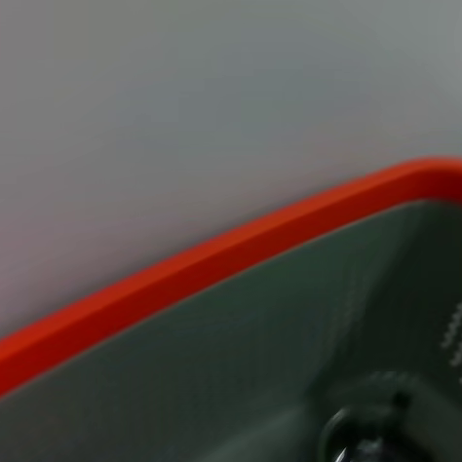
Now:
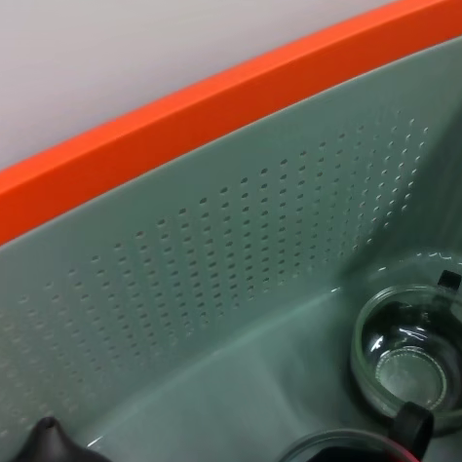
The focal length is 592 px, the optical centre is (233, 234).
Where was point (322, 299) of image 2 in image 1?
[292, 414]
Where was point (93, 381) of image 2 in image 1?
out of view
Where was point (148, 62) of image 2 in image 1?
[145, 234]
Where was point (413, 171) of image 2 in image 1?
[361, 308]
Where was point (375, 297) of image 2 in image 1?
[335, 417]
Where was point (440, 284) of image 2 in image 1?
[392, 403]
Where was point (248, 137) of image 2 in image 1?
[222, 293]
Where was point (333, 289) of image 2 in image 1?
[302, 405]
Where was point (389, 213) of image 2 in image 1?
[346, 341]
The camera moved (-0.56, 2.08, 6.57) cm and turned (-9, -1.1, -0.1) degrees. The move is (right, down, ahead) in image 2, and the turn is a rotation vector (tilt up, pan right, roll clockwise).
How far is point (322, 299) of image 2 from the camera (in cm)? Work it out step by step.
Same point in image 1: (292, 414)
Lens distortion: small
Corrected for the turn = (292, 414) rotated by (9, 1.1, 0.1) degrees = (301, 317)
Parallax in x = 301 - 322 = -21 px
Pixels from centre = 301 - 233 = 68 px
Depth = (focal length * move right - pixels from centre * move ahead) / parallax = (592 * (-0.56) - 68 * 6.57) / (-21) = (-331.52 - 446.76) / (-21) = -778.28 / (-21) = 37.1 cm
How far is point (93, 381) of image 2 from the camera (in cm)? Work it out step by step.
Same point in image 1: out of view, so can't triangulate
Depth by eye ~ 29.9 cm
